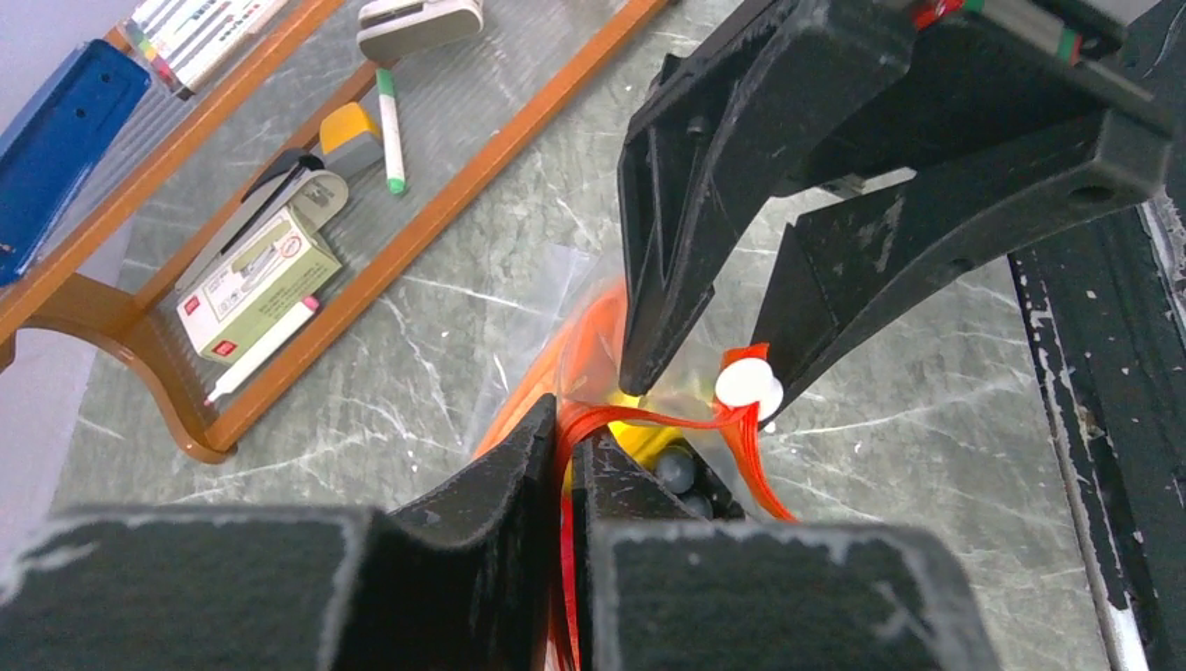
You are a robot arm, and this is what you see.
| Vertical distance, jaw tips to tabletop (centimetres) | 21.1 |
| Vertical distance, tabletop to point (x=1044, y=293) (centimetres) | 0.0 |
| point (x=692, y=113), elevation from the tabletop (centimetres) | 21.5 |
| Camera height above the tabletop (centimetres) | 34.9 |
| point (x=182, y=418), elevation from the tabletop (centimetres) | 3.8 |
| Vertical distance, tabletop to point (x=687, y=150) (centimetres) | 20.6 |
